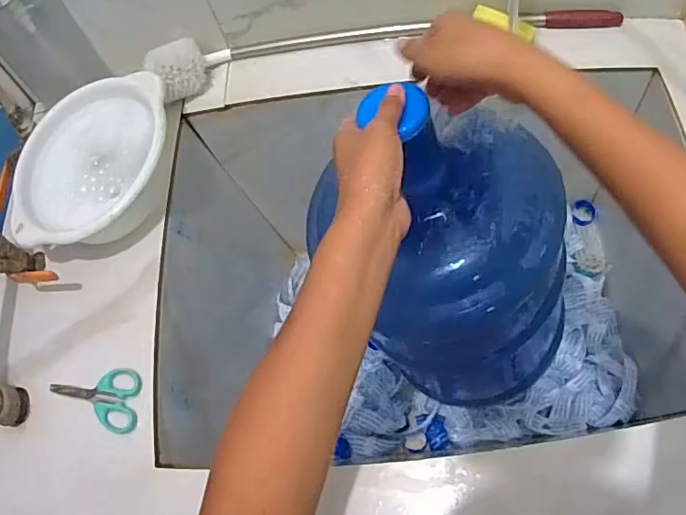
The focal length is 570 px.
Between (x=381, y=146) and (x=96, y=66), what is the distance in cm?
48.4

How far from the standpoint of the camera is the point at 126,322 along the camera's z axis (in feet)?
1.883

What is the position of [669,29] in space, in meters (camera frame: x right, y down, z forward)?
(0.400, -0.290, 0.581)

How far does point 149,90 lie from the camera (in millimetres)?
584

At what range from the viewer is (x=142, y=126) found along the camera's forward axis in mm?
594

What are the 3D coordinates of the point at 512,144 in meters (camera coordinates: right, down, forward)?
(0.147, -0.100, 0.475)

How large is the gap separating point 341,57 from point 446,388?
45.7cm

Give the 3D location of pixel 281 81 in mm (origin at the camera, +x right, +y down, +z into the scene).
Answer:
(-75, -200, 629)

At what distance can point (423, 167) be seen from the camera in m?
0.482

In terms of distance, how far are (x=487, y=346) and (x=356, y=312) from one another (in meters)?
0.330

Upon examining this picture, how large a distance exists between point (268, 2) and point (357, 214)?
1.246 feet

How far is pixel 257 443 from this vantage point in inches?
12.69

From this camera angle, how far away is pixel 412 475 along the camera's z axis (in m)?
0.460

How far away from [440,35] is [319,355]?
22.4 cm

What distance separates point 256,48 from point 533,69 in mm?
464

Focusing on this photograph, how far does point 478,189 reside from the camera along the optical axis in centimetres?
46.7

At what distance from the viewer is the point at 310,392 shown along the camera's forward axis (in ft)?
1.101

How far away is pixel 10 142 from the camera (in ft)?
2.773
